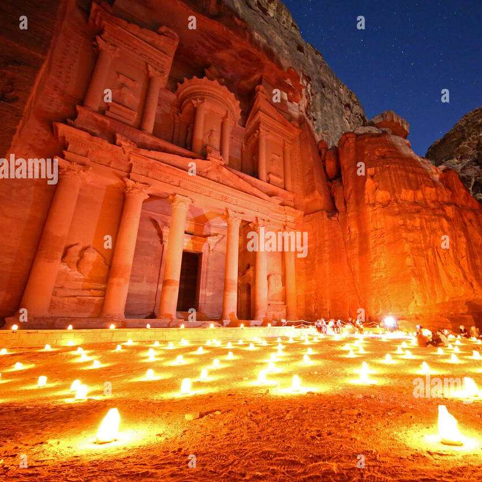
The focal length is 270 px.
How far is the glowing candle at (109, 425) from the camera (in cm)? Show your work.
Endpoints: (111, 408), (106, 443)
Actual size ≈ 29.1 cm
Size in the image = √((111 - 106)² + (443 - 408)²) = 35 px
Depth = focal length × actual size / size in the image = 270 × 29.1 / 35 = 224.5 cm
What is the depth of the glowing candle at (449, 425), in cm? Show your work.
Endpoints: (441, 404), (452, 445)
Actual size ≈ 33.8 cm
Size in the image = √((452 - 441)² + (445 - 404)²) = 42 px
Depth = focal length × actual size / size in the image = 270 × 33.8 / 42 = 217.3 cm
